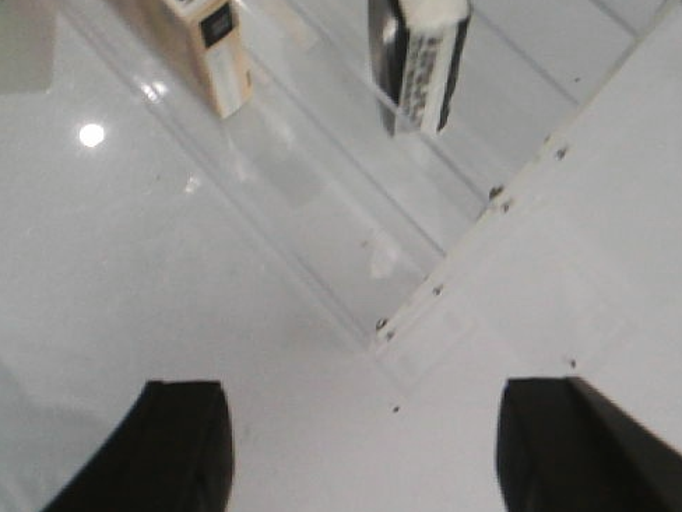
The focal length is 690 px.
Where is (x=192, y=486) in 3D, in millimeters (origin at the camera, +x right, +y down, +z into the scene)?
(-19, 29, 89)

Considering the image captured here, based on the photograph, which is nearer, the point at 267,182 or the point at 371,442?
the point at 371,442

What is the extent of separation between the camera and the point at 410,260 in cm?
34.5

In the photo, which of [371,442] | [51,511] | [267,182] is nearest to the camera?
[51,511]

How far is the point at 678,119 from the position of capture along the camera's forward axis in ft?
1.21

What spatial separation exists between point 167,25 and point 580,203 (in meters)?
0.22

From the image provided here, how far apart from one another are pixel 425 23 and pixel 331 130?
15.5cm

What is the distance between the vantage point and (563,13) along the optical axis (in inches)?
15.25

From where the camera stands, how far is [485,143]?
0.36 m

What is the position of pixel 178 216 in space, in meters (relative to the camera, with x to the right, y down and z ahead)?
(-0.083, -0.020, 0.352)

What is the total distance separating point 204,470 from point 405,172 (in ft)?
0.91

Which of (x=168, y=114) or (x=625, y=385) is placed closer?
(x=625, y=385)

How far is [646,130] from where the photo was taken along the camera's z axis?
367 millimetres

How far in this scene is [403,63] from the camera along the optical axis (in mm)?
232

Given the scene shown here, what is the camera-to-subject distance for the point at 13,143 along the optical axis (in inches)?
14.26

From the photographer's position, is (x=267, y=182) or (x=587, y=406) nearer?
(x=587, y=406)

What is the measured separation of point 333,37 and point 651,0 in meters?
0.18

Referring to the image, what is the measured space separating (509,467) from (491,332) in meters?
0.23

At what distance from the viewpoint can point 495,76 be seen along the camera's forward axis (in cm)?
37.5

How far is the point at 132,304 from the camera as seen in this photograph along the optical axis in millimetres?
339

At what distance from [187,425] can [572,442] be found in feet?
0.18

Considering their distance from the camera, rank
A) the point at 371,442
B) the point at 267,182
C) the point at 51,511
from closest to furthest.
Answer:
1. the point at 51,511
2. the point at 371,442
3. the point at 267,182

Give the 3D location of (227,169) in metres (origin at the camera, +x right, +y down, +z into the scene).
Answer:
(-0.059, -0.045, 0.359)
